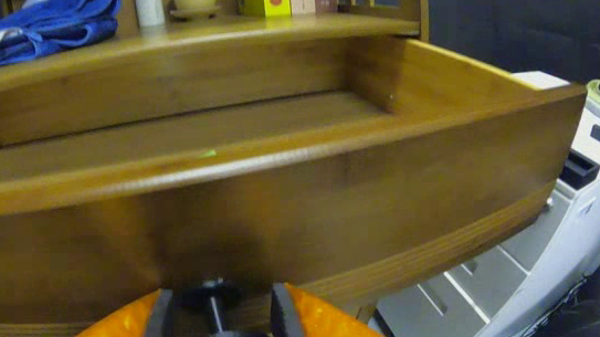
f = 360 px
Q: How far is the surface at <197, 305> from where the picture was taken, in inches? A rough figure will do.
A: Roughly 5 inches.
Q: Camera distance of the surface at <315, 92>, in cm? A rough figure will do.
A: Around 51 centimetres.
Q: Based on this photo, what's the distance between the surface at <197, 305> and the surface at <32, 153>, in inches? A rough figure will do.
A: Somewhere around 14 inches.
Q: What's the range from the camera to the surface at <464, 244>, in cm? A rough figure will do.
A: The surface at <464, 244> sits about 20 centimetres away.
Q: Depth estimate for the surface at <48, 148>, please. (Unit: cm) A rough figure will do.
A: I'd estimate 37 centimetres.
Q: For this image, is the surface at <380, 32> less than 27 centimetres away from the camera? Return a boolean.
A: False
